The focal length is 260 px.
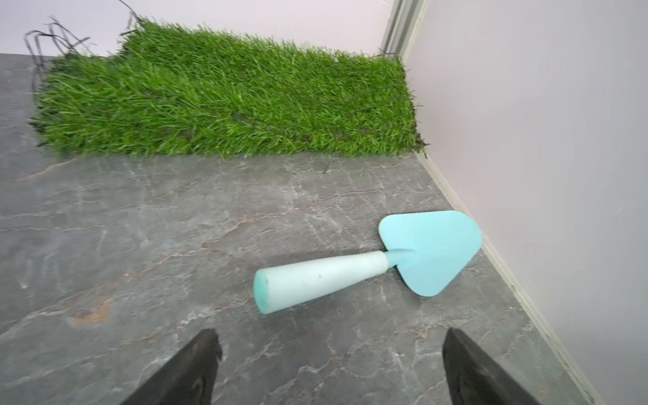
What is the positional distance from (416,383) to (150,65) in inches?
12.80

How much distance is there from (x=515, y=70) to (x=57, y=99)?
0.423 m

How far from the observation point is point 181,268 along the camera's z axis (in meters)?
0.189

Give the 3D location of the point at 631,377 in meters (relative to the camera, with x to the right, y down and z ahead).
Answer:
(0.236, 0.126, 0.197)

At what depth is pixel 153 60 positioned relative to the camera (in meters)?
0.267

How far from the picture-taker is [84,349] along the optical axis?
0.498 feet

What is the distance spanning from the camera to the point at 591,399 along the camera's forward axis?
0.626ft

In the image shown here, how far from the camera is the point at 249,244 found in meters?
0.210

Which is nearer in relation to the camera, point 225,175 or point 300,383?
point 300,383

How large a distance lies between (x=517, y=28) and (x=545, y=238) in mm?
205

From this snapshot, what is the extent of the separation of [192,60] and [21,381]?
26.4 cm

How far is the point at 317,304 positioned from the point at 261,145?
0.149m

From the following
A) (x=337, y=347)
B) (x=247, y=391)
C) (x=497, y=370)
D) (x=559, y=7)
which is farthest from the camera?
(x=559, y=7)

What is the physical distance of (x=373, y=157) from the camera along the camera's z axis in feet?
1.009

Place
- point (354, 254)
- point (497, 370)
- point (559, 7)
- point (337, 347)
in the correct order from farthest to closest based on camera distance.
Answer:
point (559, 7) > point (354, 254) > point (337, 347) > point (497, 370)

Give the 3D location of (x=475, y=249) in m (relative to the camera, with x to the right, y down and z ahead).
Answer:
(0.133, 0.038, 0.226)

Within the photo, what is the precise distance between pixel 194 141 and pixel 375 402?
23.5cm

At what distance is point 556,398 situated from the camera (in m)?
0.186

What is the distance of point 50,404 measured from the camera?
5.36 inches

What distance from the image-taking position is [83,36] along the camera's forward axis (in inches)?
11.73

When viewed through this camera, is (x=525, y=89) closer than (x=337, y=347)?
No

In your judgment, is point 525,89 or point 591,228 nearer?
point 591,228

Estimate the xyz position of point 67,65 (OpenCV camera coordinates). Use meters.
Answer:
(-0.210, -0.104, 0.215)
